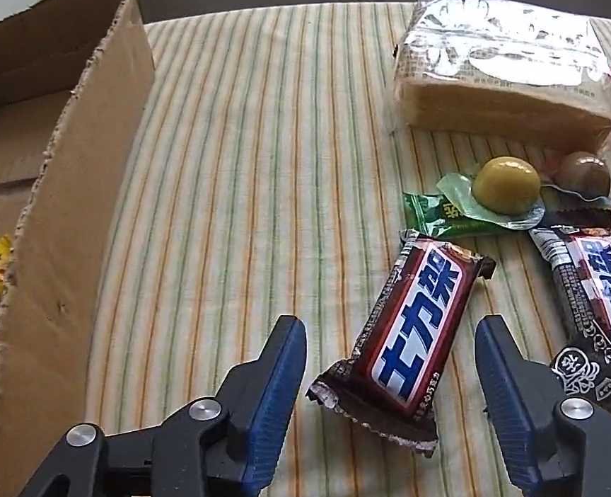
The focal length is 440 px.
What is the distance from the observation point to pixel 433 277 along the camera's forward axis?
5.46 inches

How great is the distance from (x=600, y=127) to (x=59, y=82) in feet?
1.024

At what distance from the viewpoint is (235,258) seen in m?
0.171

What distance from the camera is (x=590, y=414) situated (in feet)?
0.201

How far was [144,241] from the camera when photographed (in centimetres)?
17.9

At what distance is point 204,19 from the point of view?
0.866 feet

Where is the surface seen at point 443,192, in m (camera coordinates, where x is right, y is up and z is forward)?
(0.054, 0.022, 0.165)

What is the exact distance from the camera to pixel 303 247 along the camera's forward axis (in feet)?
0.563

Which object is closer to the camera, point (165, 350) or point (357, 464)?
point (357, 464)

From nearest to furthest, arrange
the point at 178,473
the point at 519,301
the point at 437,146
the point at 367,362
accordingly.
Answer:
the point at 178,473 → the point at 367,362 → the point at 519,301 → the point at 437,146

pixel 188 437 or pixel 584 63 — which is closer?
pixel 188 437

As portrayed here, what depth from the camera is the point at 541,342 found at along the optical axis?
140 millimetres

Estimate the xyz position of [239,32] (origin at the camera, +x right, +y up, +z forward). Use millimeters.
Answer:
(-47, 134, 251)

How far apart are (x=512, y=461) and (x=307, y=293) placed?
0.341ft

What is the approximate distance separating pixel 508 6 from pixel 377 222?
0.145 meters

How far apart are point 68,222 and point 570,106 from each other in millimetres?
213

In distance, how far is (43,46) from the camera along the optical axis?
0.708 feet

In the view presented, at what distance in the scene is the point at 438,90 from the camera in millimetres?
177

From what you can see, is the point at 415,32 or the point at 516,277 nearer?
the point at 516,277

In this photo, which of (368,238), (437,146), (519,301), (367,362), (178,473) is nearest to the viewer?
(178,473)

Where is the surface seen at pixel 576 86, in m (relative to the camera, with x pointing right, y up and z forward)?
(0.124, 0.075, 0.163)

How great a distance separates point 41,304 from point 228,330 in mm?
68

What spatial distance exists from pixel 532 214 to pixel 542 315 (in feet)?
0.147
